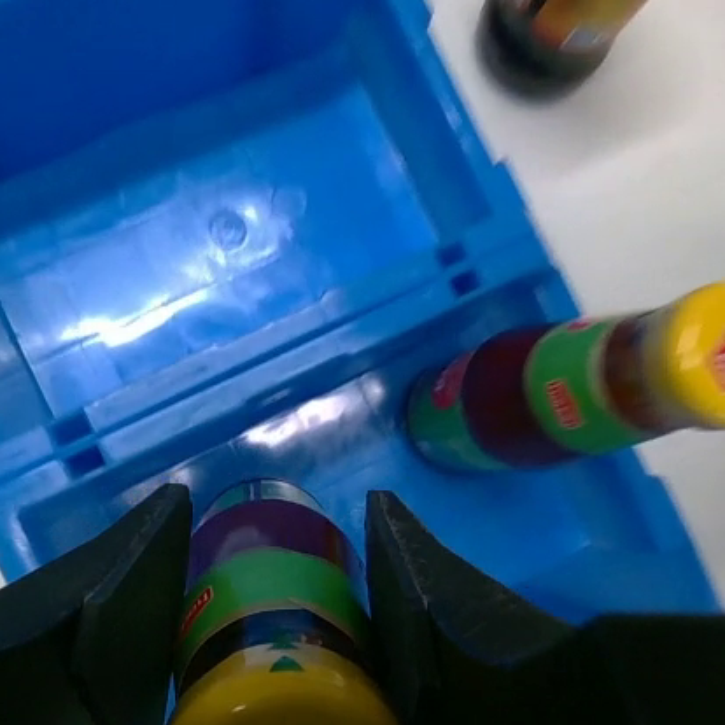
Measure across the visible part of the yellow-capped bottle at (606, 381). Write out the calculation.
Real size ≈ 3.5 cm
Edge pixels: (594, 319), (620, 446)
Size in pixels = √((620 - 594)² + (446 - 319)²) = 130 px
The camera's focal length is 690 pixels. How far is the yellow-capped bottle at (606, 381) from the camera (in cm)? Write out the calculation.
Distance = focal length × real size / size in pixels = 690 × 3.5 / 130 = 18.6 cm
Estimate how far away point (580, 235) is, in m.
0.35
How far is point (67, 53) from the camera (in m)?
0.26
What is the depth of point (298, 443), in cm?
32.8
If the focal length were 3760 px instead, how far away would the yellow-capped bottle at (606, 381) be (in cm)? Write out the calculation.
Distance = focal length × real size / size in pixels = 3760 × 3.5 / 130 = 101.2 cm
